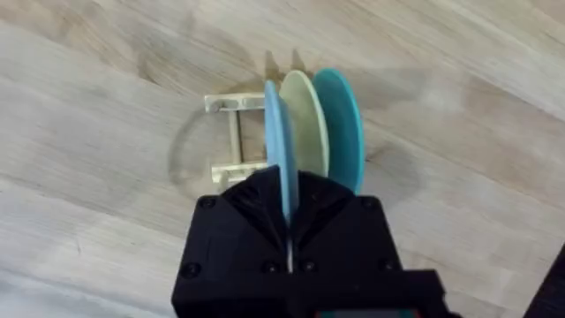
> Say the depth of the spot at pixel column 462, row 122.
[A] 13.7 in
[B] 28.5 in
[A] 13.7 in
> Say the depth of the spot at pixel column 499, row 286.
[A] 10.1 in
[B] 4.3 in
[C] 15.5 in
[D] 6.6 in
[C] 15.5 in
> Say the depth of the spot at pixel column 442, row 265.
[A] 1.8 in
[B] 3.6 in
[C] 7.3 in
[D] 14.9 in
[D] 14.9 in
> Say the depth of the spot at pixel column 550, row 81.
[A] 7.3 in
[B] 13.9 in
[B] 13.9 in
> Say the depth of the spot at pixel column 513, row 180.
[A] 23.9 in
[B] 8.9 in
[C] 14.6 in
[C] 14.6 in
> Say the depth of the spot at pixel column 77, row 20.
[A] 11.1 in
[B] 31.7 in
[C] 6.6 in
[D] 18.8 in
[A] 11.1 in
